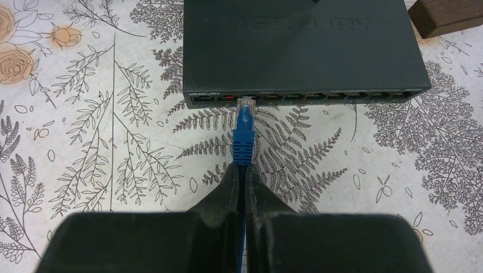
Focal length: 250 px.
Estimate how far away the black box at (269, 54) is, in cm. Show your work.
Physical span ≈ 15.5 cm
Endpoints: (183, 54), (420, 54)
Span in pixels = 420 − 183 = 237 px
Depth = focal length × physical span / span in pixels = 250 × 15.5 / 237 = 16.4 cm
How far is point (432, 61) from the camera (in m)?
0.194
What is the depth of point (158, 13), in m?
0.188
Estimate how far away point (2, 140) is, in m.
0.151
